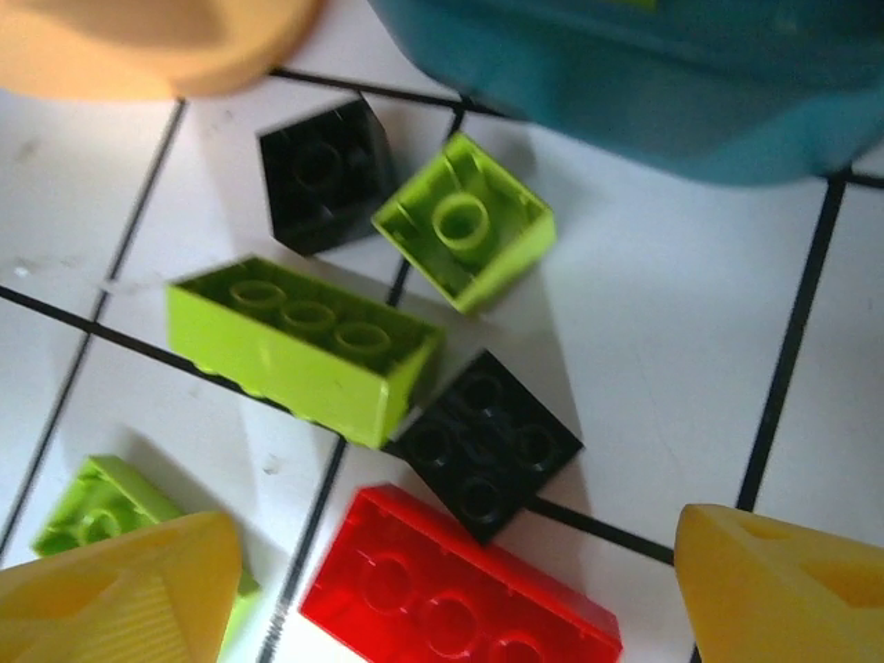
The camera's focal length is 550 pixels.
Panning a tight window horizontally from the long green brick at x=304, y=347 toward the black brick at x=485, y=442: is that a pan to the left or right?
right
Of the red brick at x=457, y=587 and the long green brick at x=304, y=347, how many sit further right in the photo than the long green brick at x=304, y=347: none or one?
one
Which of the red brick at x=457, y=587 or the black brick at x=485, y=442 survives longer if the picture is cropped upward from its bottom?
the black brick
